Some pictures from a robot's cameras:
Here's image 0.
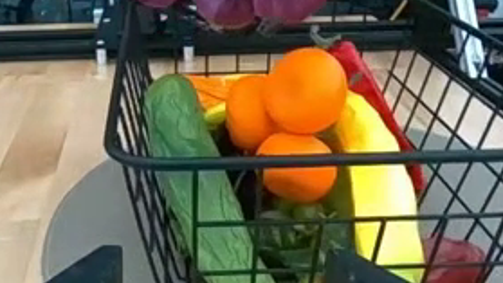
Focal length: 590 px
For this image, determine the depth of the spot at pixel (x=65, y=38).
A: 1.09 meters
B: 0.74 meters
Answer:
B
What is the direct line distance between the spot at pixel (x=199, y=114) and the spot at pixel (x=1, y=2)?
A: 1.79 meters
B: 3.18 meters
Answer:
B
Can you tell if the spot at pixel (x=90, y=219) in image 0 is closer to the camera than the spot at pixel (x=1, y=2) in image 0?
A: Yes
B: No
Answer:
A
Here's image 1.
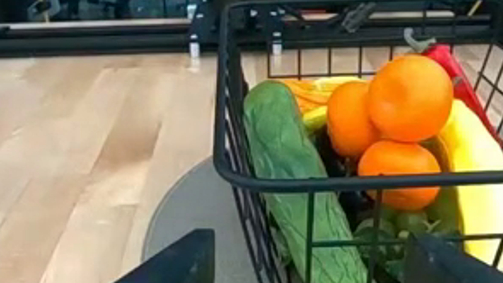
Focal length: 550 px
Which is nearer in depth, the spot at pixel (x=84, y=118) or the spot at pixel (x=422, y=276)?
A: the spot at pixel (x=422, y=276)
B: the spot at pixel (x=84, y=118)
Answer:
A
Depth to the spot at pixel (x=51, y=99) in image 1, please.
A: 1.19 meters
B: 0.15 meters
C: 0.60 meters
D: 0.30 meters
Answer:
C
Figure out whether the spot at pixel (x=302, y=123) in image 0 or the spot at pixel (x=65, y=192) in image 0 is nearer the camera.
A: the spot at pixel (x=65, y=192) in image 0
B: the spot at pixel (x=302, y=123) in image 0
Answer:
B
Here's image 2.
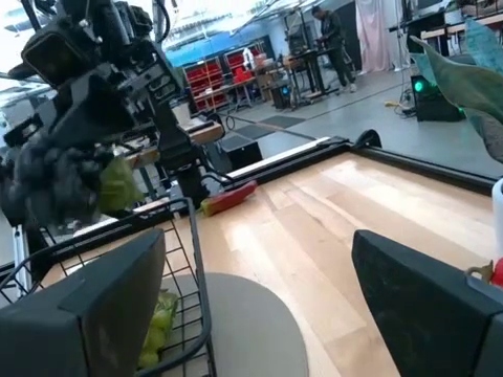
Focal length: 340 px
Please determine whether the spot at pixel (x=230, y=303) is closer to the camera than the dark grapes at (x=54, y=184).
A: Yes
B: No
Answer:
B
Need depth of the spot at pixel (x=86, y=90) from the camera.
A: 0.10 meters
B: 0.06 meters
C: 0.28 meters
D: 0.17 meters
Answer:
C
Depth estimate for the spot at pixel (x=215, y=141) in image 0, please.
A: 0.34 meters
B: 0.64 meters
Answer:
A
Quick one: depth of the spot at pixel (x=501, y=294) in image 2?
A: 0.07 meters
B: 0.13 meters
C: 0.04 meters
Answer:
A
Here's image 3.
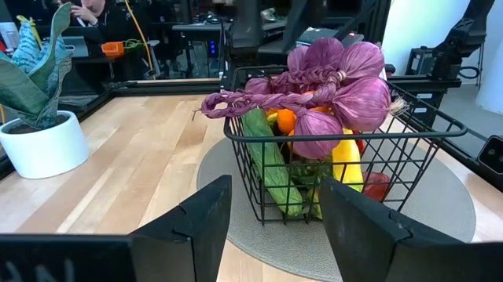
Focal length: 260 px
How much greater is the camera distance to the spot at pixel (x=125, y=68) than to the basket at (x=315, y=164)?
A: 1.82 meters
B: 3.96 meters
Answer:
A
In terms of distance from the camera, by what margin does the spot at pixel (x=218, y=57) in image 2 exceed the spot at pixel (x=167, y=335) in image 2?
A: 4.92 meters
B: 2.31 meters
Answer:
A
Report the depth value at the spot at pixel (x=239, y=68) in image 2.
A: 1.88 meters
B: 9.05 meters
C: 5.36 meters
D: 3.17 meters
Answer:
C
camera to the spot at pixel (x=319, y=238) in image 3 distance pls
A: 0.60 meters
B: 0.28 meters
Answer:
B
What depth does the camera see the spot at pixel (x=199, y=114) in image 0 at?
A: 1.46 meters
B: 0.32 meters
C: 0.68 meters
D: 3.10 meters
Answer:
B
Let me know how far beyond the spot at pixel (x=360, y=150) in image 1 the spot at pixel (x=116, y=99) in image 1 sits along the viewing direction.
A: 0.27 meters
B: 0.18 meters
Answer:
A
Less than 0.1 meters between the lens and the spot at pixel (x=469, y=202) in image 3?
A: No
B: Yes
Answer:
A
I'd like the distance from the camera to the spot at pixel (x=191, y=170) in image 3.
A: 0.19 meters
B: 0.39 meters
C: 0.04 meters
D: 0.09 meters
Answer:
B
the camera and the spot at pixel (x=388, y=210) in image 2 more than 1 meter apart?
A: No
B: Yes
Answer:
A
